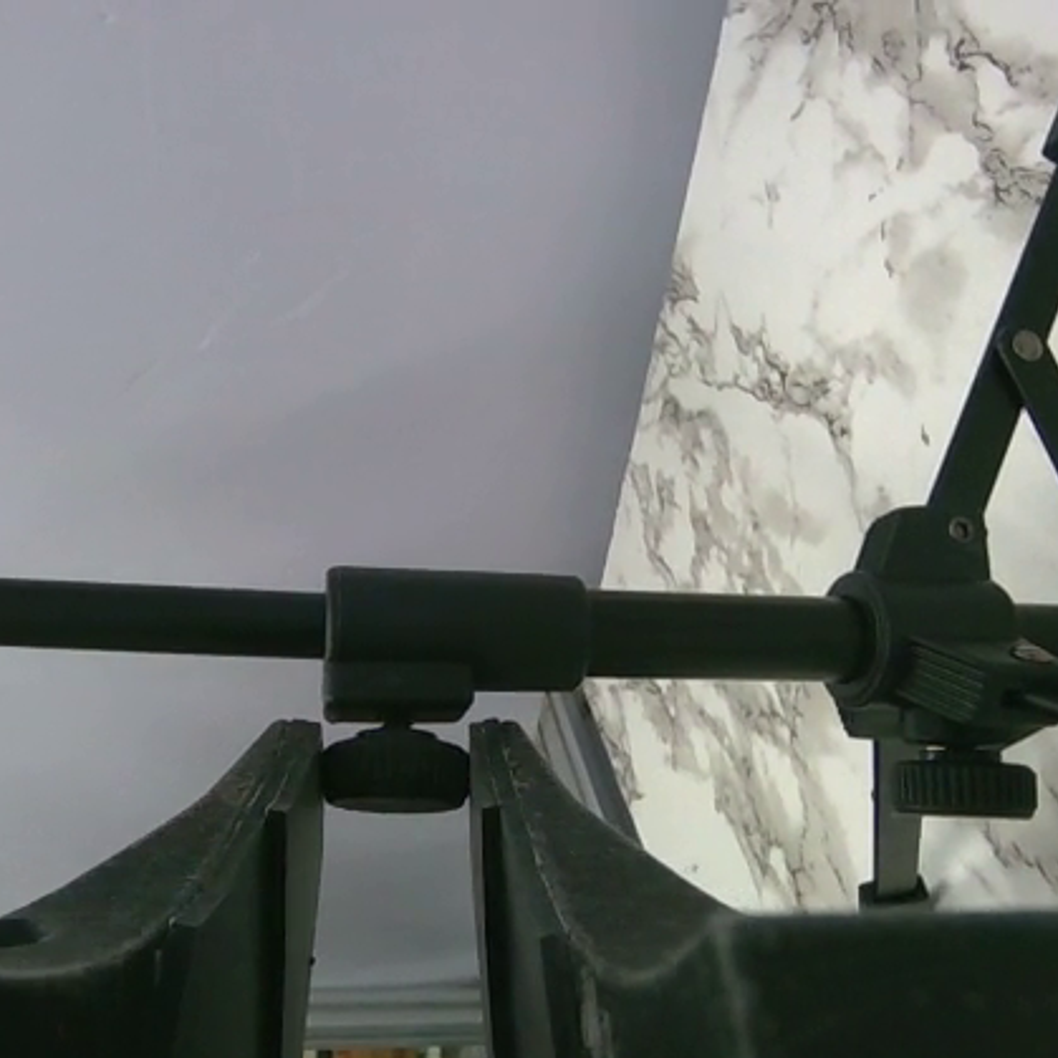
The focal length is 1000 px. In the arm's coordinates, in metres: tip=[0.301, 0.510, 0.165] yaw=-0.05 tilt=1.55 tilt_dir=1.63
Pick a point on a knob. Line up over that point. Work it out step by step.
Knob: at (395, 763)
Spot straight below the gripper: (901, 773)
Error right in the picture: about 0.009 m, ignoring height (the point only appears left of the landing spot because of the viewpoint)
Error up in the picture: about -0.009 m
Picture right, in the arm's axes = (cos(yaw), sin(yaw)) = (cos(-0.05), sin(-0.05)) = (0.999, -0.050)
Picture up, in the arm's axes = (-sin(yaw), cos(yaw)) = (0.050, 0.999)
Move = error right * picture right + error up * picture up = 0.009 * (0.999, -0.050) + (-0.009) * (0.050, 0.999) = (0.009, -0.009) m
Target = tip + move = (0.301, 0.510) + (0.009, -0.009) = (0.310, 0.501) m
Length of the move = sqrt(0.009^2 + (-0.009)^2) = 0.013 m
Lined up before moving (within 0.02 m)? 0.013 < 0.02, so yes
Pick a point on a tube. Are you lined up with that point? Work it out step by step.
Tube: at (6, 612)
Spot straight below the gripper: (901, 773)
Error right in the picture: about 0.008 m, ignoring height (the point only appears left of the landing spot because of the viewpoint)
Error up in the picture: about 0.011 m
Picture right, in the arm's axes = (cos(yaw), sin(yaw)) = (cos(-0.05), sin(-0.05)) = (0.999, -0.050)
Picture up, in the arm's axes = (-sin(yaw), cos(yaw)) = (0.050, 0.999)
Move = error right * picture right + error up * picture up = 0.008 * (0.999, -0.050) + 0.011 * (0.050, 0.999) = (0.009, 0.011) m
Target = tip + move = (0.301, 0.510) + (0.009, 0.011) = (0.310, 0.521) m
Length of the move = sqrt(0.009^2 + 0.011^2) = 0.014 m
Lined up (within 0.02 m)? 0.014 < 0.02, so yes
